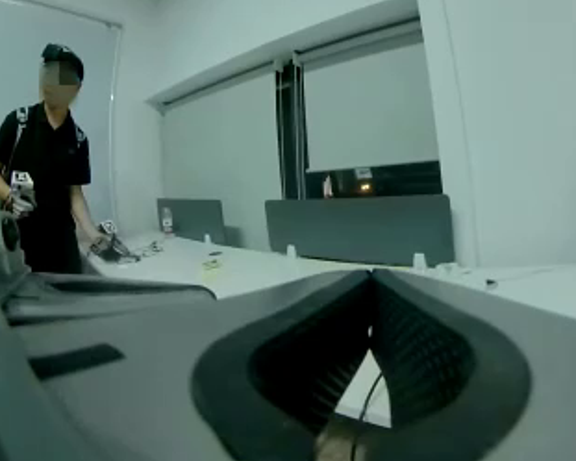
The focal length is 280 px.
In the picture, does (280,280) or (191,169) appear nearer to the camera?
(280,280)

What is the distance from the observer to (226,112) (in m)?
1.649

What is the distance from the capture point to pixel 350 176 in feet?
4.115

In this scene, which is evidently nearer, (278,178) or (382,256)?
(382,256)

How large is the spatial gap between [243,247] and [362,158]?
0.909 meters

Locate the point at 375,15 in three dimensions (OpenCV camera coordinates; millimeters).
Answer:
(313, -866, 882)

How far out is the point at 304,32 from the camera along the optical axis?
1066 millimetres

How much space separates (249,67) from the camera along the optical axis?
1465mm

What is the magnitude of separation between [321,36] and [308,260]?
100.6cm

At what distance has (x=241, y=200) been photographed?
1694mm

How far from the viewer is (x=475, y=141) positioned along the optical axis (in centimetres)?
72.5

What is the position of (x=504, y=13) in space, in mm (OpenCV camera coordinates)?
(671, -669, 531)

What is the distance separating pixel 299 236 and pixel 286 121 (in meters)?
0.618

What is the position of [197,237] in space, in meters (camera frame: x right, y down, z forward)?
(-0.521, 0.054, 1.719)

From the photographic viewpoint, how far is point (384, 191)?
3.832 feet

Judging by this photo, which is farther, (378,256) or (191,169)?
(191,169)

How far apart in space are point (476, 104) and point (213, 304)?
0.942 m

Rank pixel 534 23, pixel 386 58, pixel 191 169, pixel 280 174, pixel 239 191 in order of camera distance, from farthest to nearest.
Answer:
pixel 191 169 > pixel 239 191 > pixel 280 174 > pixel 386 58 > pixel 534 23

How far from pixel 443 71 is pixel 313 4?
69.3 centimetres

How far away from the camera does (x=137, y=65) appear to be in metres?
1.936

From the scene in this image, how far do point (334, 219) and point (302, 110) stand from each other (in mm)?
638

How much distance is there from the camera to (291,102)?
136.1 cm

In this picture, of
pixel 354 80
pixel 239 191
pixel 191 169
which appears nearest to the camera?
pixel 354 80
